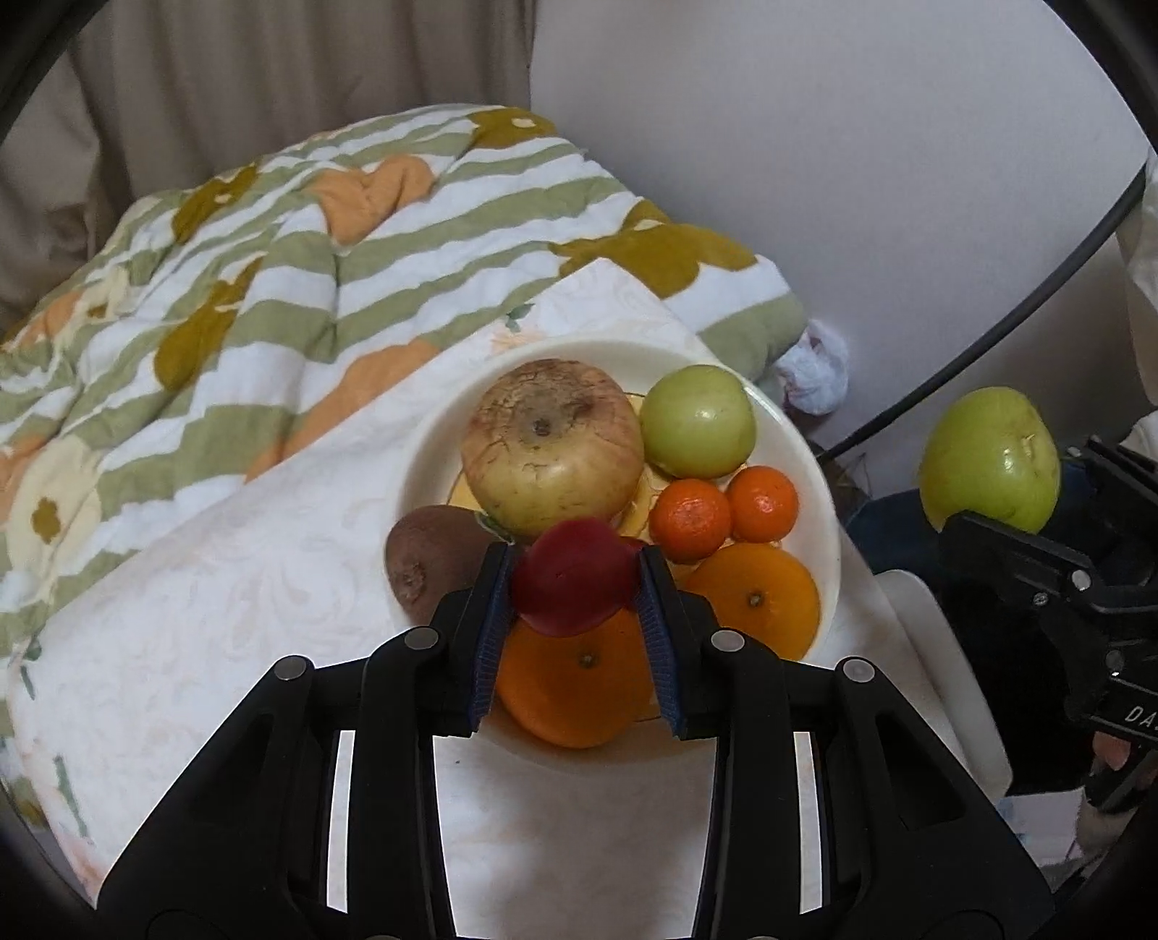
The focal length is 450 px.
To line the green apple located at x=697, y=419 up vertically with the kiwi in the picture, must the green apple slide to the right?

no

Seen from the camera, in which direction would pushing the green apple sideways first bring it nearer to the kiwi: left or right?

left

If a second camera were placed far out along the first camera's view direction, facing back at it, which object would it see as closer, the small red fruit located at x=577, y=575 or the green apple?

the green apple

If this were one lens of a stereo pair, which would show the larger disparity between left and right images: the green apple or the small red fruit located at x=577, y=575?

the small red fruit

